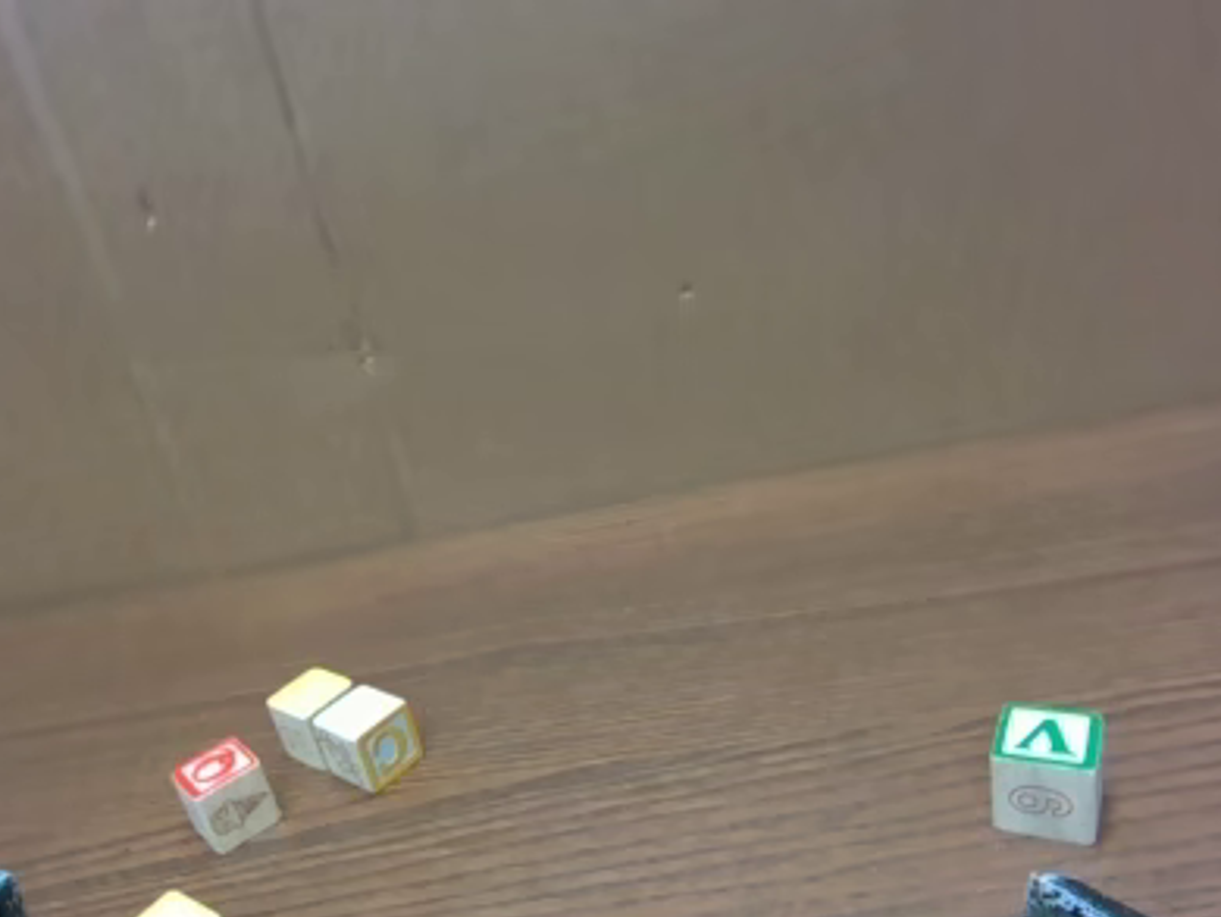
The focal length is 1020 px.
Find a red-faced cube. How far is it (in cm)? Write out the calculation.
Pixel: (223, 783)
Edge pixels: (204, 752), (249, 834)
Size in pixels = √((249 - 204)² + (834 - 752)²) = 94 px
Actual size ≈ 3.9 cm
Distance from the camera = focal length × actual size / size in pixels = 1020 × 3.9 / 94 = 42.3 cm
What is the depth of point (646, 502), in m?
0.62
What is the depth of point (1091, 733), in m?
0.31
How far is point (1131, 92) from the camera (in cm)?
50.1
